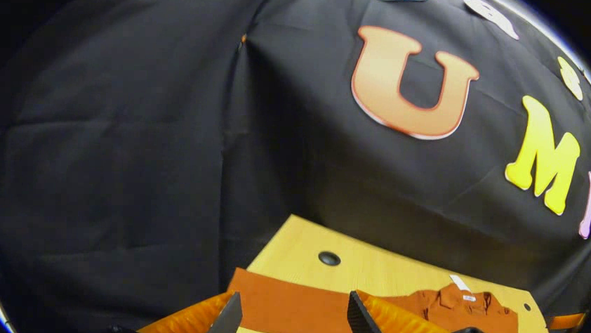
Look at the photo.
the point at 443,254 depth estimate - 45.2 cm
greater camera distance (the point at 314,268, the outstretched sleeve near 288,308) - The point at 314,268
farther from lens, the point at 460,308 or the point at 331,45 - The point at 331,45
Euclidean the point at 352,63–the outstretched sleeve near 288,308 - 54.5 cm
camera range to the point at 423,277 - 41.2 cm
d(the point at 423,277, the point at 331,45) - 65.7 cm
camera range to the point at 373,73 - 43.9 cm
